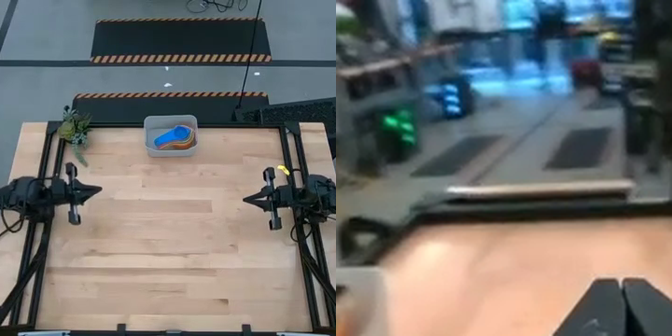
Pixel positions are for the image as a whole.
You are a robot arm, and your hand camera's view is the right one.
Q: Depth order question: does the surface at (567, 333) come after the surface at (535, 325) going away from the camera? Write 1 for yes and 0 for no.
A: 0
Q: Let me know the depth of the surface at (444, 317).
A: About 55.6 centimetres.
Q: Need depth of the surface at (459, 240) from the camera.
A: It's about 75.0 centimetres away.
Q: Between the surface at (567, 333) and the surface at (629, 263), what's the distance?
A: Close to 55.2 centimetres.
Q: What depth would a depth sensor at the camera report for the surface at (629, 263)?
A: The depth is 61.4 centimetres.
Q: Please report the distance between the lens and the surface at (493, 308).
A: Close to 55.8 centimetres.
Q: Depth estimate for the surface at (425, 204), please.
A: 84.9 centimetres, roughly.
